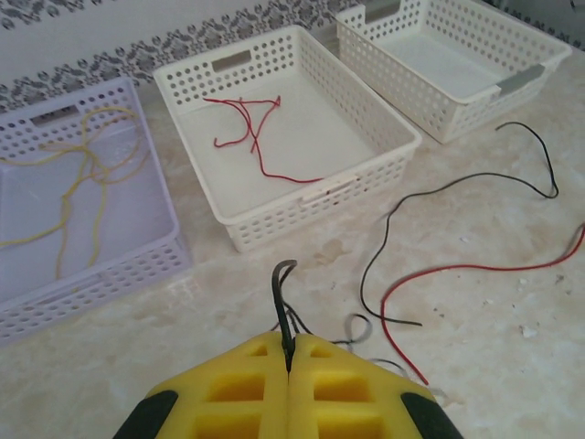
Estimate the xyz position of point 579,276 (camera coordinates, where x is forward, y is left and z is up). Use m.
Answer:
(0.386, -0.319, -0.059)

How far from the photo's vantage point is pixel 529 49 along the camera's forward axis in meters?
0.54

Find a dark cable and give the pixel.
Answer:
[281, 306]

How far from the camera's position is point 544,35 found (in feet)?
1.67

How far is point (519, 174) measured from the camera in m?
0.47

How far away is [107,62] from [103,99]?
6.6cm

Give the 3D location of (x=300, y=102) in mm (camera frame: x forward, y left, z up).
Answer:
(597, -23, 199)

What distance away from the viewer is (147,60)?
59.1 cm

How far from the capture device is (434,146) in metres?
0.52

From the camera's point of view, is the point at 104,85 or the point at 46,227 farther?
the point at 104,85

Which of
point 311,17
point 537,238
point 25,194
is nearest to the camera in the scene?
point 537,238

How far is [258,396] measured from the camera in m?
0.07

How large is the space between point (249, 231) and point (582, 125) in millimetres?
506

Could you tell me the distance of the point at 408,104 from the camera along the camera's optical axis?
0.54m

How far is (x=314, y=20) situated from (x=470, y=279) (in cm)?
54.0

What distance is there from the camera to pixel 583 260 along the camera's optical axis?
39.6 cm

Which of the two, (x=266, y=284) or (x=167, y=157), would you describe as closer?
(x=266, y=284)

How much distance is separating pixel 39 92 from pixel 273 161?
0.39 m
